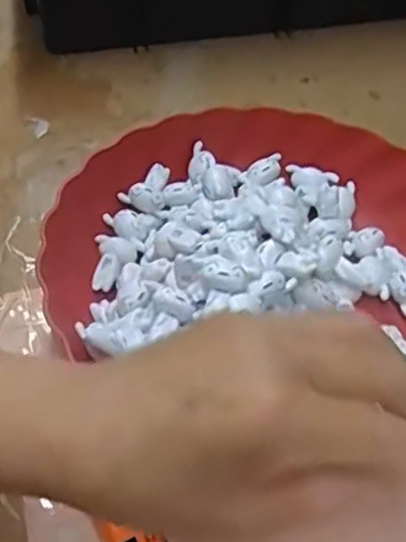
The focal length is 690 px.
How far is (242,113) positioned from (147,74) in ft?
0.465

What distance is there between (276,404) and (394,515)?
0.154 meters

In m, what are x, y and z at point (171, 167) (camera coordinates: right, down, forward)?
(-0.022, -0.070, 0.461)

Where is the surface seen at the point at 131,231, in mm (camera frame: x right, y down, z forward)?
(-45, -25, 428)

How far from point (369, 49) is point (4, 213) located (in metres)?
0.359

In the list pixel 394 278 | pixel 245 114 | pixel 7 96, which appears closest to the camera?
pixel 394 278

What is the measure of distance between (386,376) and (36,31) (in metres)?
0.489

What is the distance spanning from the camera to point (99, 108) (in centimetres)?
53.8

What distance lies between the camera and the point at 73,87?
0.547 m

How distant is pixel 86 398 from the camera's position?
9.46 inches

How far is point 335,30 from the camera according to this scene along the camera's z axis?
0.641 metres

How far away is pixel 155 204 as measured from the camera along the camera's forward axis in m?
0.444

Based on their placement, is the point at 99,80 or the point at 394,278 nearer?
the point at 394,278

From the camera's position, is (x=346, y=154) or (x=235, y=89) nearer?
(x=346, y=154)

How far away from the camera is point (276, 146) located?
1.564ft

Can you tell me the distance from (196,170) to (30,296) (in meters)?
0.138

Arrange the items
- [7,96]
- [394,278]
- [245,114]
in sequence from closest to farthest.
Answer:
[394,278] → [245,114] → [7,96]

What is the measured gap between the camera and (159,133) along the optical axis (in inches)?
17.84

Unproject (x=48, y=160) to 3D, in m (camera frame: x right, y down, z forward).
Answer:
(-0.113, -0.082, 0.492)

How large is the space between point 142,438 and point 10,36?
48.4cm

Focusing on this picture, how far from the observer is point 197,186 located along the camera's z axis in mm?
460

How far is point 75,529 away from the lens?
32.3cm

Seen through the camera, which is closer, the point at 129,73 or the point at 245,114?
the point at 245,114
